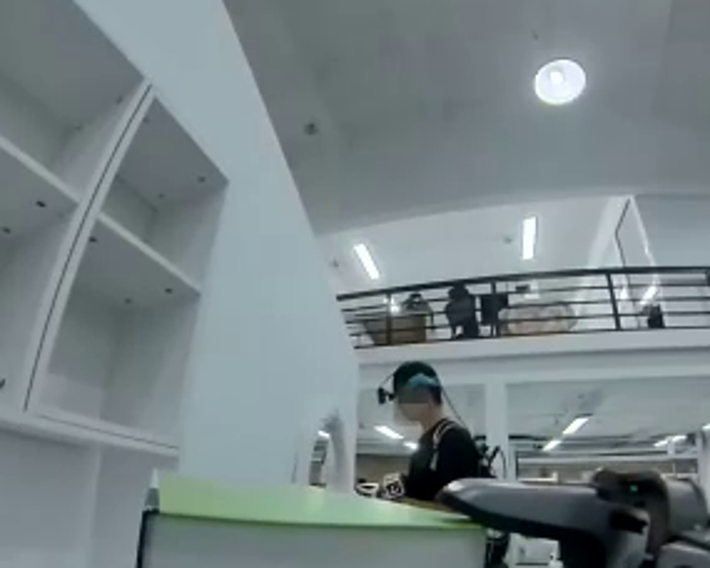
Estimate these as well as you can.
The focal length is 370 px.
what depth is pixel (392, 108) at
Report lengths in centimetres. 503
For this image, determine the depth of the book at pixel (287, 539). Report lengths in centimetres. 10
how far apart the book at pixel (287, 539) and pixel (629, 123)
Report lengths in centimetres. 622
Pixel (402, 153) or pixel (282, 235): which one is farther away from the camera? pixel (402, 153)
I want to know how far pixel (629, 123) is from the camera. Report lengths in centimetres. 454
Report the depth value at pixel (427, 325). Report lengths in centimetres. 515
Calculate the distance from pixel (392, 108) to pixel (427, 325). Report lengths in centimetres. 293
